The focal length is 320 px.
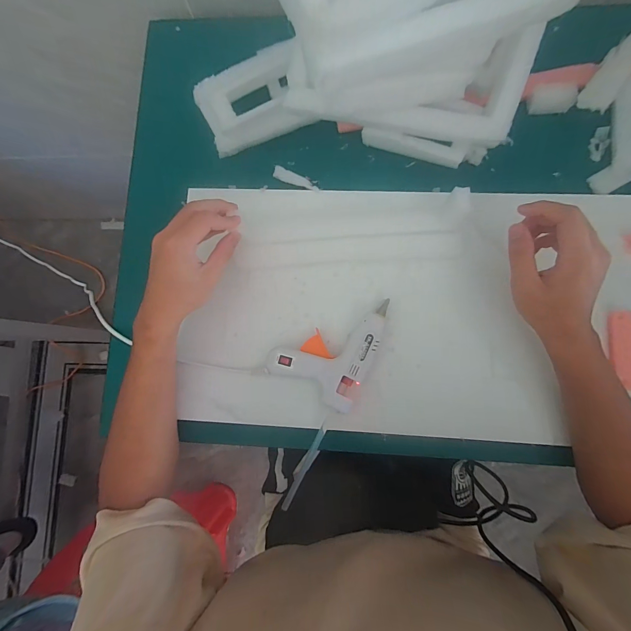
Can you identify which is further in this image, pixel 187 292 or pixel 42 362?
pixel 42 362

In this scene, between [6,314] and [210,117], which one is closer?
[210,117]

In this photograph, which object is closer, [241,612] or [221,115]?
[241,612]

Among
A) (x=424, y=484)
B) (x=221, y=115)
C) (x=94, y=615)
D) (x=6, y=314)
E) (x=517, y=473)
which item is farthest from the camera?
(x=6, y=314)

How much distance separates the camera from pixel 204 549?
14.11 inches

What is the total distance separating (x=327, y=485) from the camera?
448 mm

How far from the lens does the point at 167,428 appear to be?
14.31 inches

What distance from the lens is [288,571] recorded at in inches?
13.16

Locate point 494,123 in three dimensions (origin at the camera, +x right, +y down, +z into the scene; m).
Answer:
(0.200, -0.215, 0.356)

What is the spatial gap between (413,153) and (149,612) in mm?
526

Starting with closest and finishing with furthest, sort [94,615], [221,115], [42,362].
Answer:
1. [94,615]
2. [221,115]
3. [42,362]

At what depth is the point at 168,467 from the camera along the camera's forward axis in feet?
1.208

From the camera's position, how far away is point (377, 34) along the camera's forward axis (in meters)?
0.254

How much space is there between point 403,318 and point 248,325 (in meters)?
0.191

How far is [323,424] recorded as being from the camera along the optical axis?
14.28 inches

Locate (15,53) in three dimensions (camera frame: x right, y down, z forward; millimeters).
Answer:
(-543, -475, 577)

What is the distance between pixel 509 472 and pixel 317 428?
1.017m

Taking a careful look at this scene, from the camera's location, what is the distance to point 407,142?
1.270 ft

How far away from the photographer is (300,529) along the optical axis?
0.436 m

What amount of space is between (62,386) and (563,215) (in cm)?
153.7

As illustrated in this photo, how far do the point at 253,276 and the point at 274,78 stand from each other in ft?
0.855

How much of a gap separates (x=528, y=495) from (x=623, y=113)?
1.067 m

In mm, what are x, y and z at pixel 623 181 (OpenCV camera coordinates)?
(380, -165, 392)
